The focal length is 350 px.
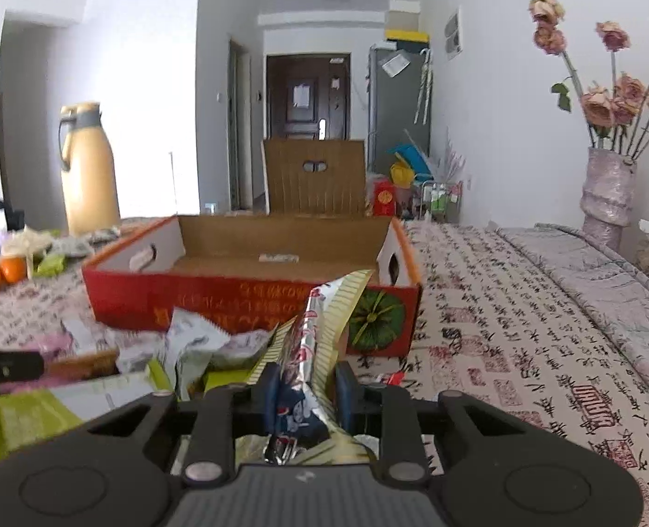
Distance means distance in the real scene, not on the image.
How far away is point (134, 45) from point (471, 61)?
2.727 meters

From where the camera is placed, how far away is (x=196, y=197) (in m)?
2.818

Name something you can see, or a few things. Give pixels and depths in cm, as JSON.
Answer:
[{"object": "box", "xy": [255, 298], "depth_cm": 27.8}]

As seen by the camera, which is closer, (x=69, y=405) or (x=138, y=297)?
(x=69, y=405)

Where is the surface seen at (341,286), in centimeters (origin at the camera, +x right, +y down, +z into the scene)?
(0.8, 1.0, 14.9)

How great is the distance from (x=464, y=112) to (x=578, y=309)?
6.327 ft

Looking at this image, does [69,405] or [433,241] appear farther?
[433,241]

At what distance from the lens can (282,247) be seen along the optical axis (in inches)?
19.81

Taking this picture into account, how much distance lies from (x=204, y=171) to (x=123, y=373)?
299.6 centimetres

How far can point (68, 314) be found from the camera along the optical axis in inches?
13.23

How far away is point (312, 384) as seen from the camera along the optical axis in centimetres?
11.0

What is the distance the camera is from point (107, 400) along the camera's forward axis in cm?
18.6

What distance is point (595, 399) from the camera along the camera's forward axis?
22.0 cm

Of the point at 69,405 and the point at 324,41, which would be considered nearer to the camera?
the point at 69,405

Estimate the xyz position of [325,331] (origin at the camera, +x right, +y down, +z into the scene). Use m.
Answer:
(0.000, 0.026, 0.130)

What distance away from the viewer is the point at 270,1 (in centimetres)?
330.7

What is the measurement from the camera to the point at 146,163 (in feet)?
8.910
